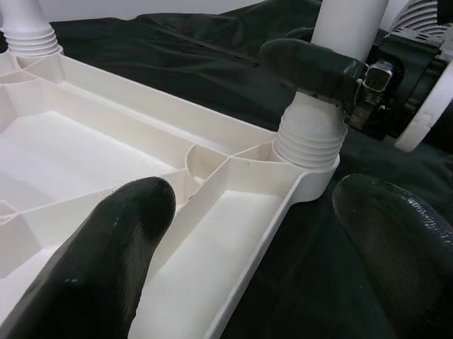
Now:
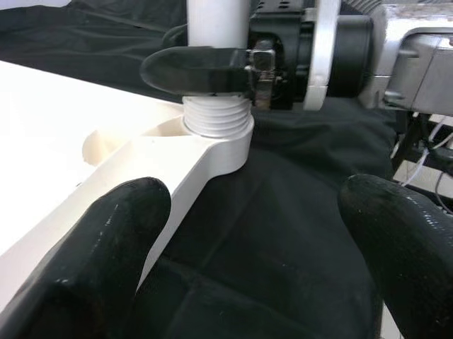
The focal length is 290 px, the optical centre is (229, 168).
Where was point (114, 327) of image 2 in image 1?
on the gripper
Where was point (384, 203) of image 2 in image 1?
on the gripper
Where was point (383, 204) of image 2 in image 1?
on the gripper
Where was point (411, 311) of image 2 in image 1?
on the gripper
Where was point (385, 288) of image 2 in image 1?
on the gripper
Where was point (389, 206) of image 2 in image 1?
on the gripper
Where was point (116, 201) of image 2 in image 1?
on the gripper
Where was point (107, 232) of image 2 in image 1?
on the gripper
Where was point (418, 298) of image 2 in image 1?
on the gripper
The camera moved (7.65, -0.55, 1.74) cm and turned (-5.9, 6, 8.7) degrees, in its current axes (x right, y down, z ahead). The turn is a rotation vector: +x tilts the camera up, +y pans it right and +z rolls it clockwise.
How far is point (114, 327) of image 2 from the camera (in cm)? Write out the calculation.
Match in image 1: it moves with the camera, so can't triangulate
Estimated depth ≈ 6.3 cm
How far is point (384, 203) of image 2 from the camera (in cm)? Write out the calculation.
Match in image 1: it moves with the camera, so can't triangulate
Estimated depth ≈ 7.6 cm
